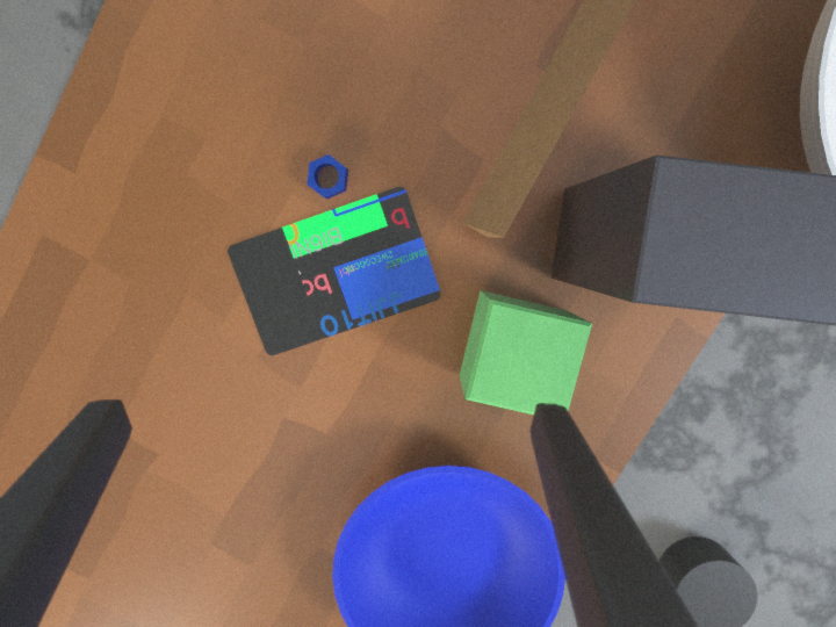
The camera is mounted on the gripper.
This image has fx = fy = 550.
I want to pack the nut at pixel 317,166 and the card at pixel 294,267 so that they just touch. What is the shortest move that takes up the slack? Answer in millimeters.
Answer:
5
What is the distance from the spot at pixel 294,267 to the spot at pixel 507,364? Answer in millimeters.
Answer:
106
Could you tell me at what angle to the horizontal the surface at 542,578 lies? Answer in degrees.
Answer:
52
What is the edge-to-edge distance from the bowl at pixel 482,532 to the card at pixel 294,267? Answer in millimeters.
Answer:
69
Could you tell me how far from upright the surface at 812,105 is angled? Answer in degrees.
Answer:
10
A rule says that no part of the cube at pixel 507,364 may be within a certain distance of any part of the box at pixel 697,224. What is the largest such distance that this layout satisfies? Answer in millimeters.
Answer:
13
